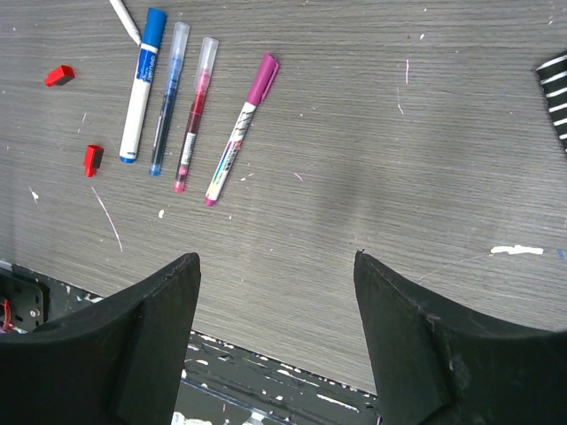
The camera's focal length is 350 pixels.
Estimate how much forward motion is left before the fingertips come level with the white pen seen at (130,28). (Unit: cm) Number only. 26.1
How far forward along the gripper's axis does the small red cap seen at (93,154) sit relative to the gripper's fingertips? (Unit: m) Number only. 0.198
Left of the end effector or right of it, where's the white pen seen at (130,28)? left
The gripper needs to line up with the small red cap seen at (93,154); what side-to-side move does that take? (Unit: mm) 191 to the left
